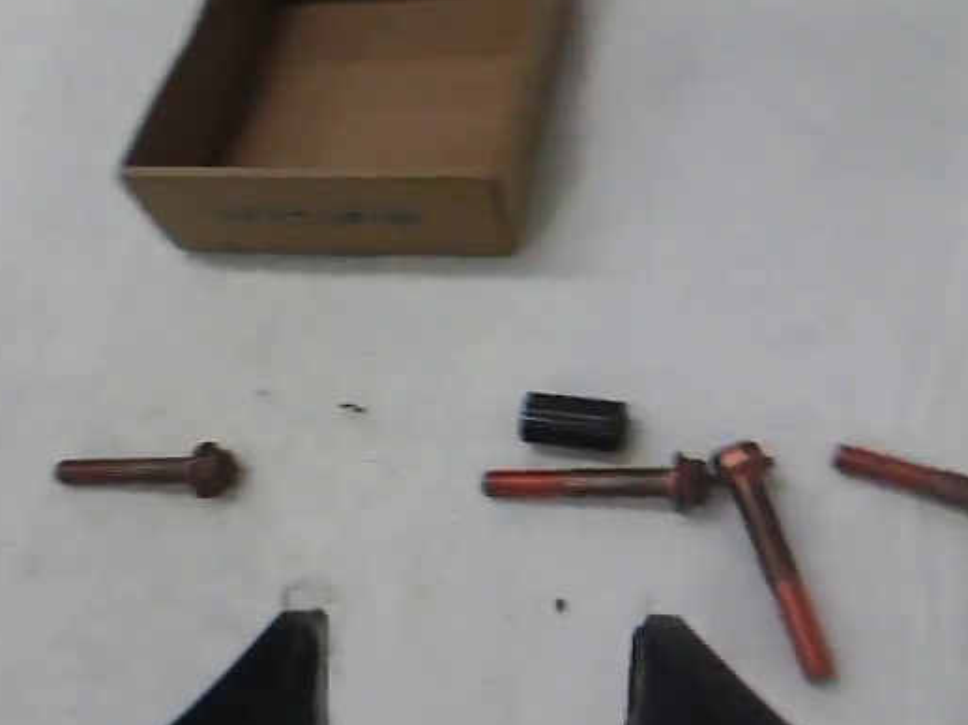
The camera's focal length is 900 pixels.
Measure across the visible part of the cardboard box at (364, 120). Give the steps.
Actual span ≈ 15.9 cm
Endpoints: (143, 120), (547, 120)
Span in pixels = 547 - 143 = 404 px
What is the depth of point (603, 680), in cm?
10.7
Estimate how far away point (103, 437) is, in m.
0.357
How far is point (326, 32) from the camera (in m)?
0.419
